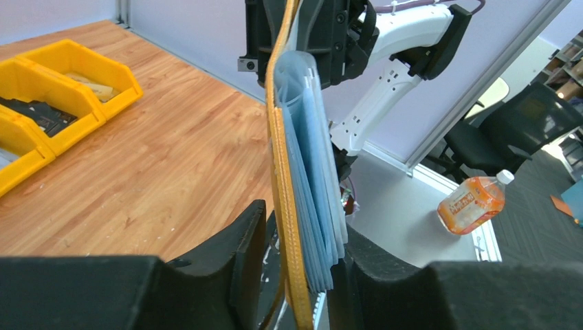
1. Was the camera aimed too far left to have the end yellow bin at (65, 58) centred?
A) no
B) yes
A)
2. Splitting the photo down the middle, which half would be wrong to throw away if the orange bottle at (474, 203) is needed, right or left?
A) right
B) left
A)
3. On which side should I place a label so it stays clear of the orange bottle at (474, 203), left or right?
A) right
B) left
B)
